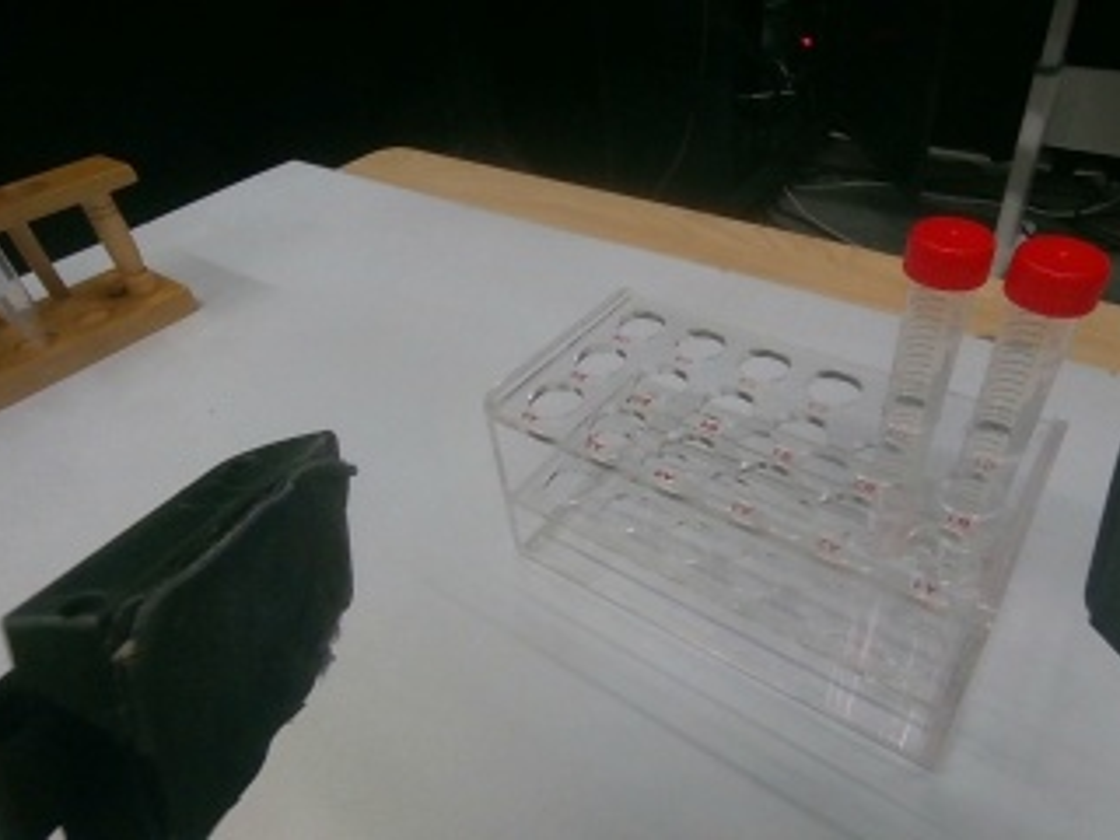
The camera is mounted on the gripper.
Grasp planning: width of the red cap at (953, 243) in cm? Best guess: 1.9 cm.
